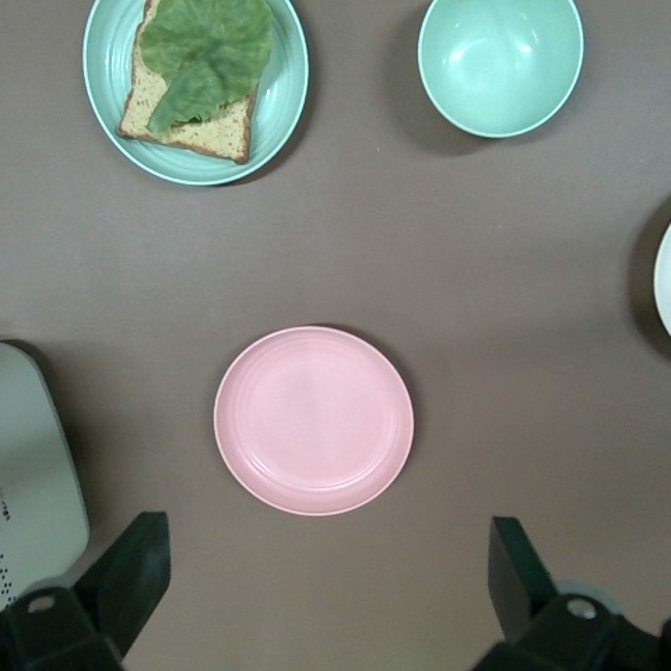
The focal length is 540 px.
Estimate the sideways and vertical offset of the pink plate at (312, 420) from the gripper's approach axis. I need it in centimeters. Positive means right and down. [-4.4, 5.2]
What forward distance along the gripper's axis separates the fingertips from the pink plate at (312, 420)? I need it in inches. 15.2
